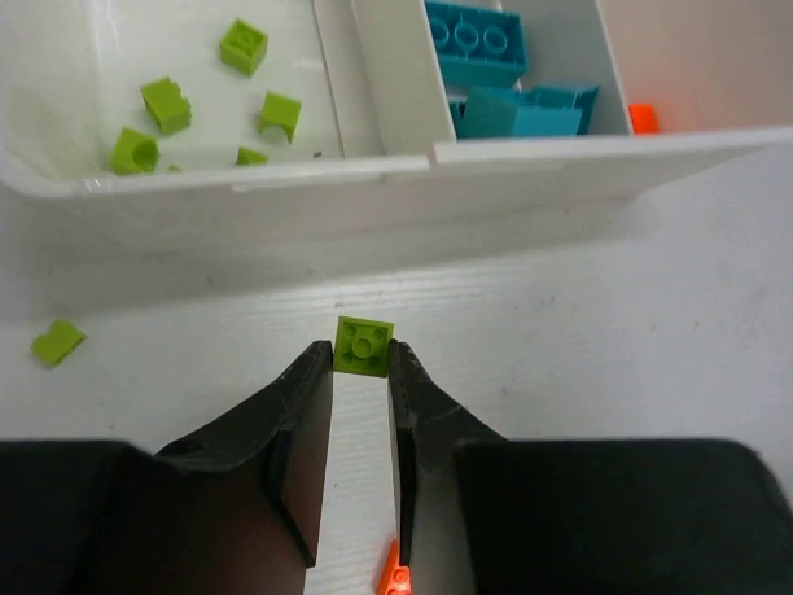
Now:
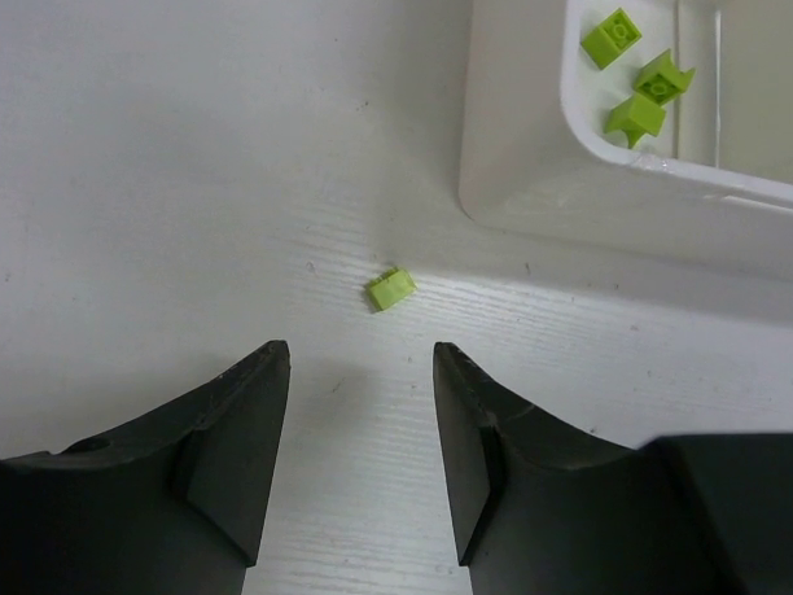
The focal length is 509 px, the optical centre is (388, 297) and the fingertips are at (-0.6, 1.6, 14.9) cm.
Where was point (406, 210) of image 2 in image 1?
[63, 261]
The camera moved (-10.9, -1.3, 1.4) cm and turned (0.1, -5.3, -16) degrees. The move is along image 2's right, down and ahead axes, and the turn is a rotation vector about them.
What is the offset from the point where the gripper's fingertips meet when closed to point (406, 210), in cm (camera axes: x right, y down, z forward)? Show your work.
In image 1: (63, 261)
Lens distortion: small
With the camera's turn undone = (63, 261) rotated by (-0.1, 5.3, 16) degrees = (146, 186)
Disparity in x = 146 - 406 = -260 px
Pixels from centre = 146 - 388 = -242 px
Depth = (focal length × move right - pixels from centre × move ahead) / disparity = (509 × (-10.9) - (-242) × 1.4) / (-260) = (-5548.1 - (-338.8)) / (-260) = -5209.3 / (-260) = 20.0 cm
Right of the camera = (x - centre x) × depth / focal length = (406 - 388) × 20.0 / 509 = 0.7 cm
Down from the camera = (y - centre y) × depth / focal length = (210 - 297) × 20.0 / 509 = -3.4 cm
Offset = (right, down, depth) - fingertips = (0.7, -3.4, 20.0) - (-0.6, 1.6, 14.9) = (1.3, -5.0, 5.1) cm
Is that point where the fingertips would close? no
